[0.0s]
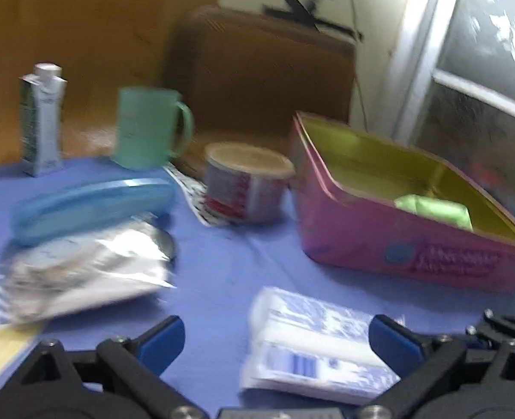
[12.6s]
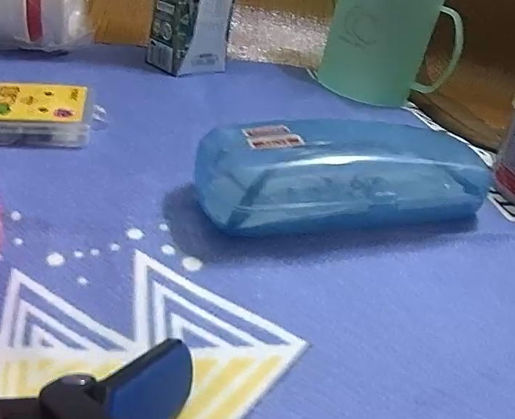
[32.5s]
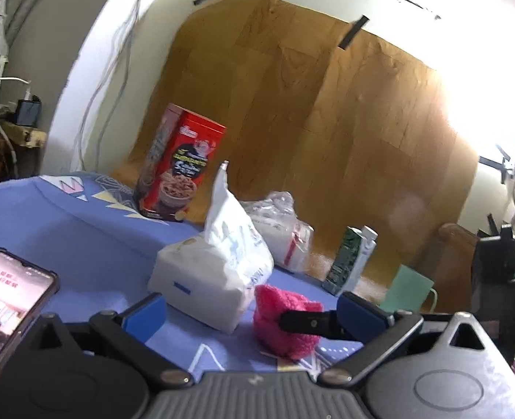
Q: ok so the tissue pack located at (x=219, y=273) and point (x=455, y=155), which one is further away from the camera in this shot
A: Point (x=455, y=155)
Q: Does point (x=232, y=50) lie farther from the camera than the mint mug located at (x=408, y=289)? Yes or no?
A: Yes
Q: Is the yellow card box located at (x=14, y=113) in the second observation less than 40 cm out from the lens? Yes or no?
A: Yes
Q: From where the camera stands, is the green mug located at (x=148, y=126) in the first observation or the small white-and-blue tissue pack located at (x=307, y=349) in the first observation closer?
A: The small white-and-blue tissue pack
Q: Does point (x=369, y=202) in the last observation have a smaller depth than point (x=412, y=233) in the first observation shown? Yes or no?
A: No
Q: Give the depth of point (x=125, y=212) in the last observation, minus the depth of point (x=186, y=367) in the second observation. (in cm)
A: 26.0 cm
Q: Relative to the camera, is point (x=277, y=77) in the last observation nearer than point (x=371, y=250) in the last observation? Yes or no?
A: No
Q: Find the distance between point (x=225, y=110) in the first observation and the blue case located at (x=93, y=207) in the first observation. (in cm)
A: About 32.2 cm
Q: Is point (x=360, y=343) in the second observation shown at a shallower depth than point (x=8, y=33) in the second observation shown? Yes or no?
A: Yes
